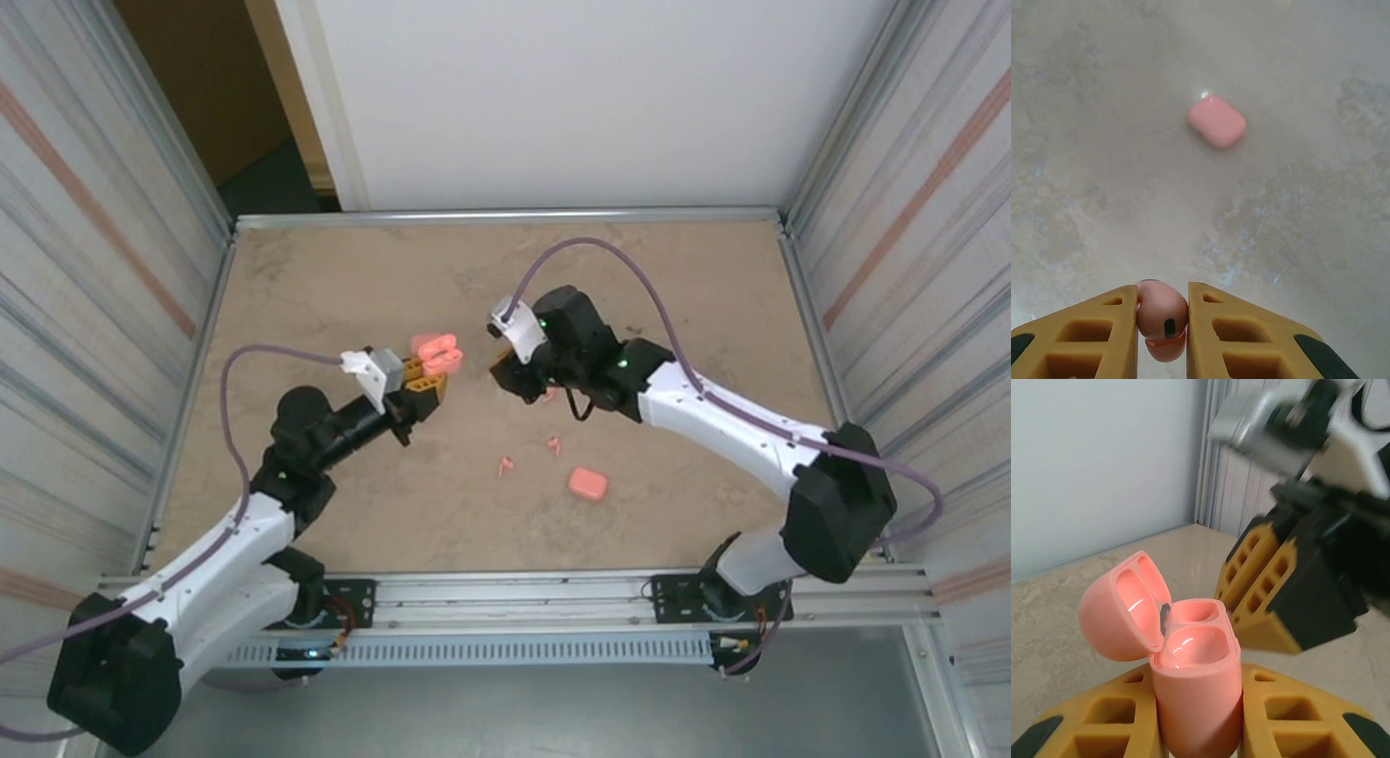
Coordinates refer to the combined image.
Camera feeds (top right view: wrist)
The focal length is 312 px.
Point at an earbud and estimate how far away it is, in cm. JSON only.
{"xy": [1162, 313], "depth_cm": 8.2}
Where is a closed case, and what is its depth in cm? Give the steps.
Pixel: (1217, 121)
Edges: (1194, 104), (1239, 138)
Size in pixels = sqrt((1239 - 1194)**2 + (138 - 104)**2) = 56 px
Physical size ~ 6.1 cm
Depth = focal length * physical size / size in pixels = 312 * 6.1 / 56 = 34.0 cm
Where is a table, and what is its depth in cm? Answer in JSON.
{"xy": [1108, 205], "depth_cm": 31.3}
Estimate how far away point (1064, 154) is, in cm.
34.2
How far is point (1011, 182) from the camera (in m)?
0.332
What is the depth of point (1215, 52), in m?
0.390
